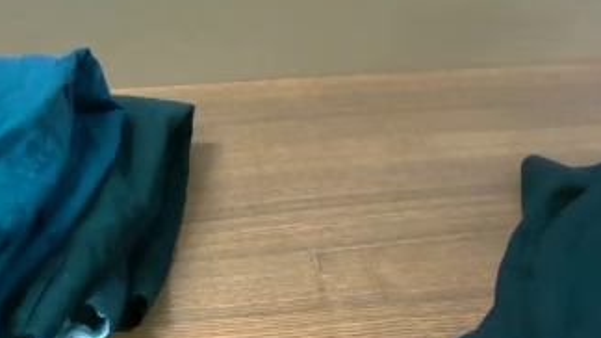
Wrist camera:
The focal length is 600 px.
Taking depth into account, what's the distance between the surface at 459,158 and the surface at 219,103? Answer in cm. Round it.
Estimated: 22 cm.
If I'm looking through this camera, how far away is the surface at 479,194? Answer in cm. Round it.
45 cm, roughly.
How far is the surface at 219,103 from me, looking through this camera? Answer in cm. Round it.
57 cm from the camera.
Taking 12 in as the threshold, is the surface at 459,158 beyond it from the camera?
yep
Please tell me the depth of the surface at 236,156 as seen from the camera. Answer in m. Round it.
Roughly 0.48 m from the viewpoint.
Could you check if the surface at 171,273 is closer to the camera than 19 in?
yep
